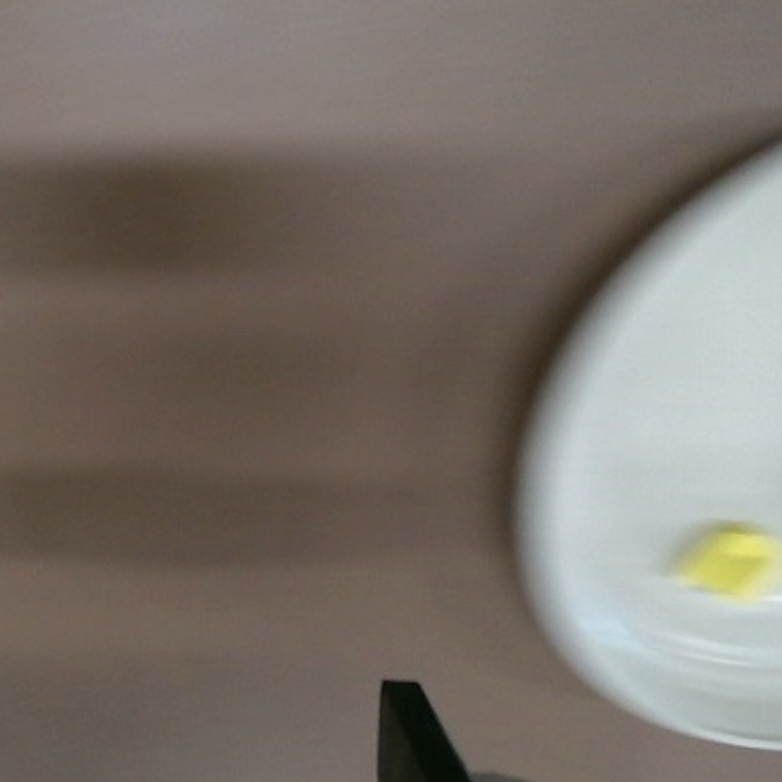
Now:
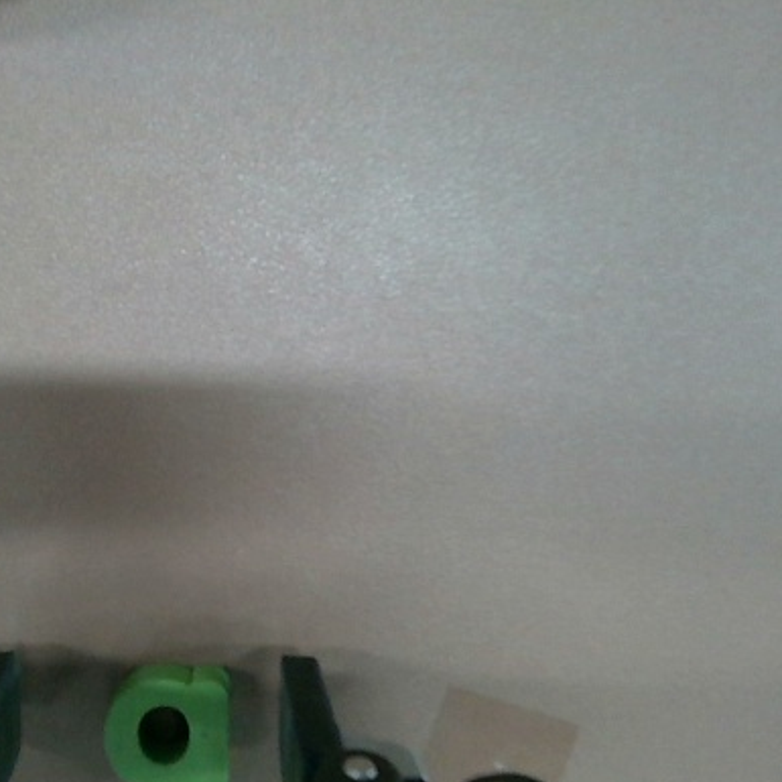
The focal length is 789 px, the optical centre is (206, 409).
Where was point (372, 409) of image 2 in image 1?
out of view
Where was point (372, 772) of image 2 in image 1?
on the gripper
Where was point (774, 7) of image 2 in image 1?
out of view
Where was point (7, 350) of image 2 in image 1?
out of view
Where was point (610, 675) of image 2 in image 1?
out of view
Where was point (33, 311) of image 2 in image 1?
out of view
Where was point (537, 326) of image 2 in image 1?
out of view
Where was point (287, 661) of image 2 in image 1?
on the gripper
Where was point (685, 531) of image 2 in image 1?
out of view
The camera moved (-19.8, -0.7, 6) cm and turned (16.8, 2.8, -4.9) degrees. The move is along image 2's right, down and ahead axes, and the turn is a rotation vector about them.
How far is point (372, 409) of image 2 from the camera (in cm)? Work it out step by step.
In image 1: out of view, so can't triangulate
Estimated depth ≈ 15.8 cm
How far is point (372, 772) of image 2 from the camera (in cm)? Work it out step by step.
In image 1: it moves with the camera, so can't triangulate
Estimated depth ≈ 11.2 cm
